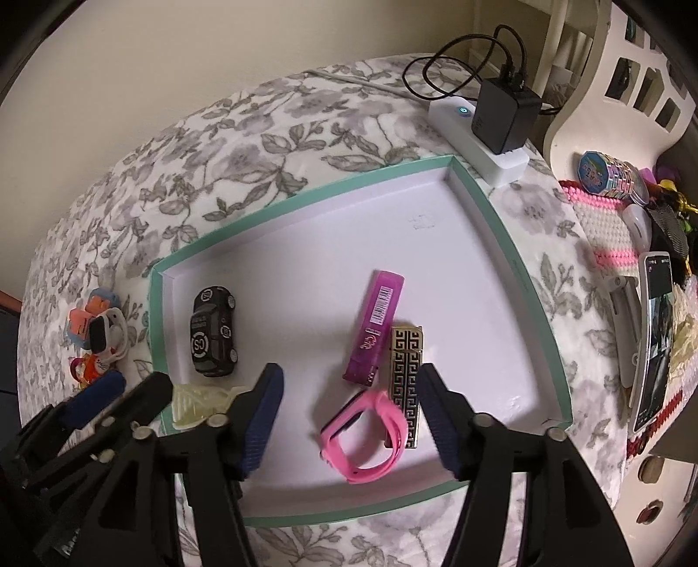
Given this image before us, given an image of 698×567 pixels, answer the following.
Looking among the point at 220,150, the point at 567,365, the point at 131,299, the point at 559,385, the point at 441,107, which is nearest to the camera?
the point at 559,385

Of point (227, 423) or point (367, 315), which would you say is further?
point (367, 315)

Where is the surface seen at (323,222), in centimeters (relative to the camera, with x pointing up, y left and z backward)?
(6.5, 2.1, -21.8)

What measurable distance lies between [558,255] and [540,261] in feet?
0.081

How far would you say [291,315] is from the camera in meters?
0.200

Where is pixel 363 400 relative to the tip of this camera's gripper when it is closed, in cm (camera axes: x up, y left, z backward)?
(-2.2, -0.8, -2.0)

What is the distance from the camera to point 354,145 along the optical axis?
24.3cm

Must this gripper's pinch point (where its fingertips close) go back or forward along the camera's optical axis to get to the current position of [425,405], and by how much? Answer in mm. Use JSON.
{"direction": "back", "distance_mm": 32}

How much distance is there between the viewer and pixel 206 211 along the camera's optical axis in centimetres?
24.7

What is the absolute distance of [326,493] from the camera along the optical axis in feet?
0.522

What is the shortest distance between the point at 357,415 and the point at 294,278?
0.113 metres

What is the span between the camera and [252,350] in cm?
19.6

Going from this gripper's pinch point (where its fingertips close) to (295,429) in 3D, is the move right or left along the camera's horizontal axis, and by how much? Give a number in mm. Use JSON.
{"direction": "left", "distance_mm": 39}

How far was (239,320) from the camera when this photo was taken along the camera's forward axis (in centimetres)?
20.4

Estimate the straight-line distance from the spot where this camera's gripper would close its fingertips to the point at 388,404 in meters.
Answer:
0.037

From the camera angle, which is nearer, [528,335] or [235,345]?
[528,335]

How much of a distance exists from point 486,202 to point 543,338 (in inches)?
4.32

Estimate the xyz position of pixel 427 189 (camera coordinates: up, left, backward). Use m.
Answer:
(0.097, -0.070, -0.214)

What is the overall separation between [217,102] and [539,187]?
489 mm

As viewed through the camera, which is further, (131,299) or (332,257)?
(131,299)

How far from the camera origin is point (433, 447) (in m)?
0.159

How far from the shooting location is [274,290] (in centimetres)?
20.7

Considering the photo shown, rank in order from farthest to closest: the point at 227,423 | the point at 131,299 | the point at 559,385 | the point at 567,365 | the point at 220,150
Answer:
the point at 220,150 > the point at 131,299 > the point at 567,365 > the point at 559,385 > the point at 227,423

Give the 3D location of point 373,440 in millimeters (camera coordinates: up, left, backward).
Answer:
(-97, -18, -167)

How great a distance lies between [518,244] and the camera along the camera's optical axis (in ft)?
0.629

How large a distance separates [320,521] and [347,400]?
0.091 meters

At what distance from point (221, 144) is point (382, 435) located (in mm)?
368
